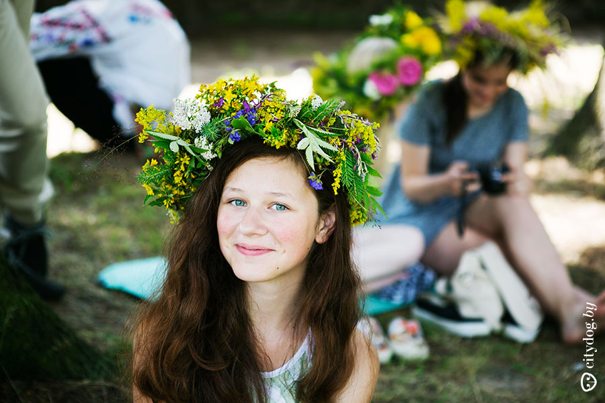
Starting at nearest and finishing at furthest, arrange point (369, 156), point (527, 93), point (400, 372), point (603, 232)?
point (369, 156) < point (400, 372) < point (603, 232) < point (527, 93)

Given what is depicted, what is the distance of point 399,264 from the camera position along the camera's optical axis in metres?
3.18

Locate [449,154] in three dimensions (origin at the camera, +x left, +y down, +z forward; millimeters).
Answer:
(-841, -268, 3395)

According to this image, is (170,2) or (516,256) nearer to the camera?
(516,256)

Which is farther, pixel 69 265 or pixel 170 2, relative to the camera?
pixel 170 2

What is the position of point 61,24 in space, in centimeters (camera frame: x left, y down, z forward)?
(174, -128, 428)

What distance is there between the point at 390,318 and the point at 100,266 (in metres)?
1.70

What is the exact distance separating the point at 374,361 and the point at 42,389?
1.13 metres

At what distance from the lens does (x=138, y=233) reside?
156 inches

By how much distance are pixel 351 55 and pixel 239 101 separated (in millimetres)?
2789

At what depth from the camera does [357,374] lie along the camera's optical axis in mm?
1791

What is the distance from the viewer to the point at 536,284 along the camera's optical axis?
3.12m

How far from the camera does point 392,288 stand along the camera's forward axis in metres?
3.32

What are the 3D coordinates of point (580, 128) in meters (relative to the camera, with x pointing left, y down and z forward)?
(-2.43, -0.64, 5.19)

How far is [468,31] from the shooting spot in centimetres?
315

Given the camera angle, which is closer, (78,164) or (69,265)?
(69,265)

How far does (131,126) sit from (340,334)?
2.81 feet

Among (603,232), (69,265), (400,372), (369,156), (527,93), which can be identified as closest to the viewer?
(369,156)

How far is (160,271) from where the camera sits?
2.01m

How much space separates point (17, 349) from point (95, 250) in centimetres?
174

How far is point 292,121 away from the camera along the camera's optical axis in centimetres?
164

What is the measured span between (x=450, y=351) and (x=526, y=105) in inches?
57.4

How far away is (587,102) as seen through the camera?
16.6ft
